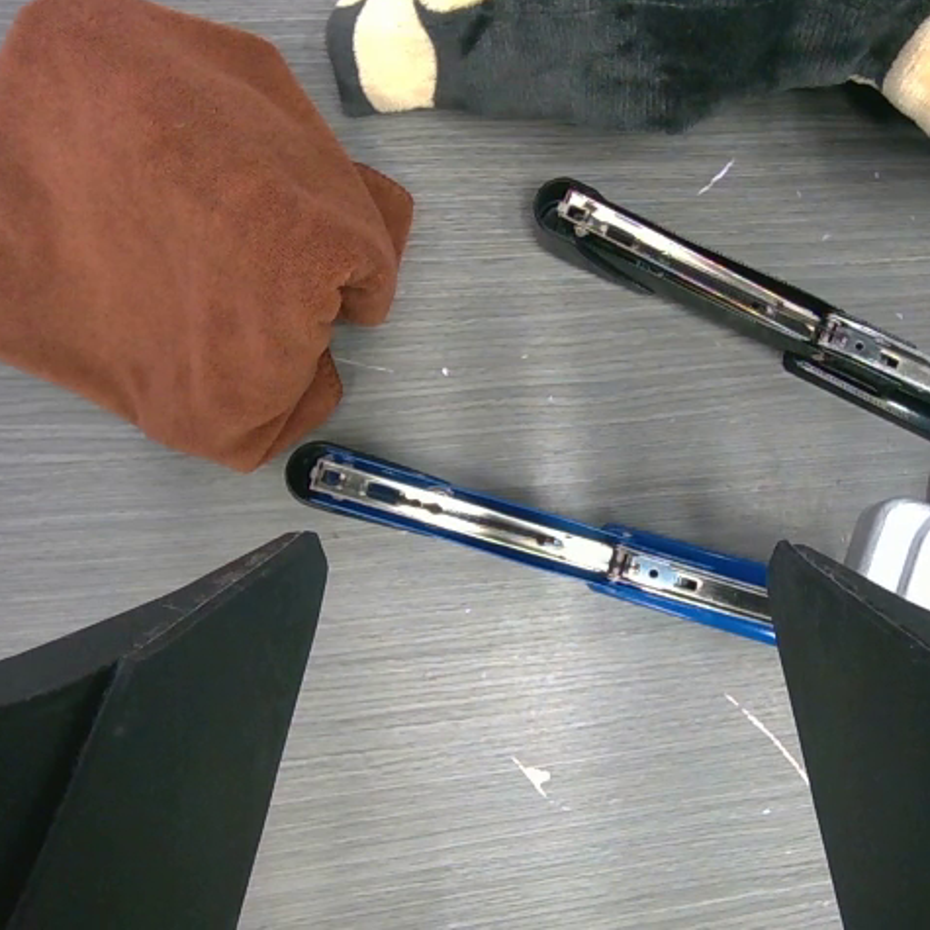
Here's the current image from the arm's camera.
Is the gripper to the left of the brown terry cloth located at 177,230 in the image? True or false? false
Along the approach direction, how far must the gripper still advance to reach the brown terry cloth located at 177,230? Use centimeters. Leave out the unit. 14.1
